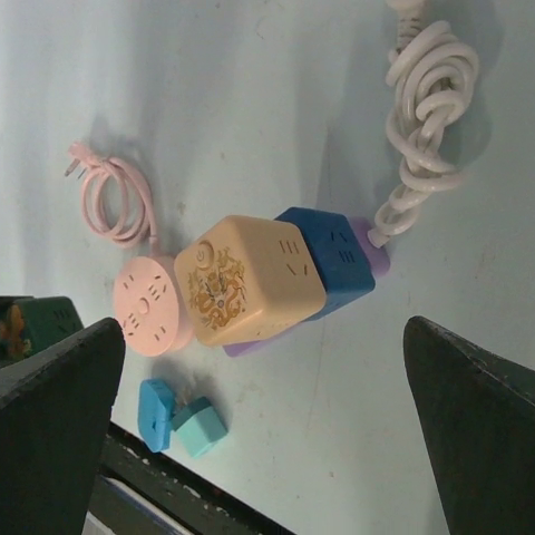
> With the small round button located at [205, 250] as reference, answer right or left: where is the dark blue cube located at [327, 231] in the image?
Right
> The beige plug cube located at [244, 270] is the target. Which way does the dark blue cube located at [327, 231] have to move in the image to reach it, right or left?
Left
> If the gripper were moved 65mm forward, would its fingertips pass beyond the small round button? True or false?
False
